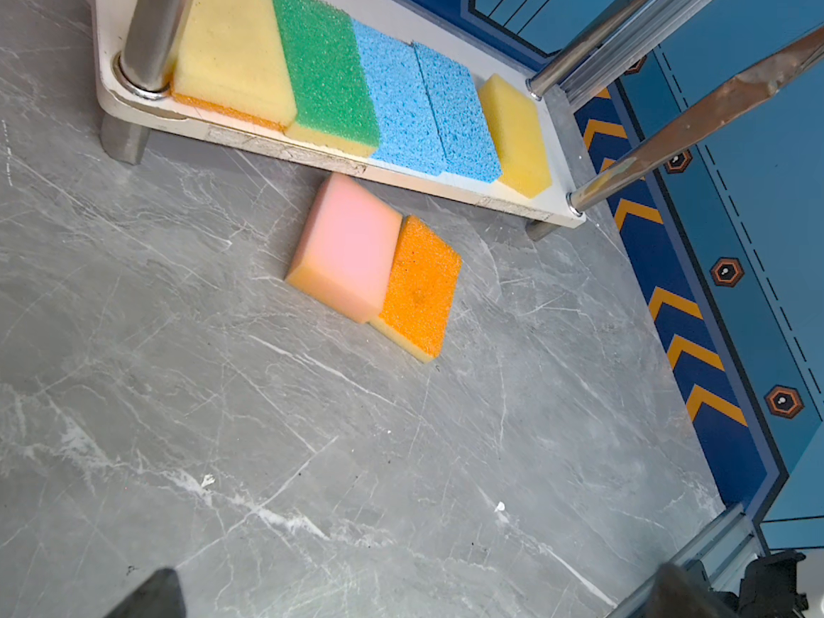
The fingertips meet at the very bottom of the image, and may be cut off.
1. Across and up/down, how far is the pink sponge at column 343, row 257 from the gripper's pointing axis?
It's 5.2 cm left and 3.4 cm down.
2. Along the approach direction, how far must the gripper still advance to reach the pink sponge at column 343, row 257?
Close to 28.4 cm.
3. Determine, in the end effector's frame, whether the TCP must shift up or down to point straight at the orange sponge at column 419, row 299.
Move the gripper down.
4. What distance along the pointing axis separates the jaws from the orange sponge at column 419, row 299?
31.8 cm forward.
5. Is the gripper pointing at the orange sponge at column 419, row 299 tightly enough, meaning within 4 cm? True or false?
False.
